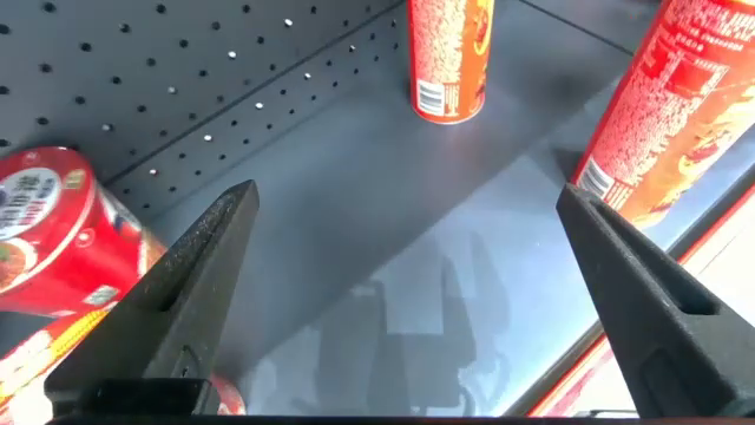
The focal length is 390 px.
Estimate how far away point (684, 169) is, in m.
0.21
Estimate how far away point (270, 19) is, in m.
0.29
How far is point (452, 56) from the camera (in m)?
0.28
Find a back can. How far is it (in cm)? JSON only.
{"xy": [446, 59], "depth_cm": 27.8}
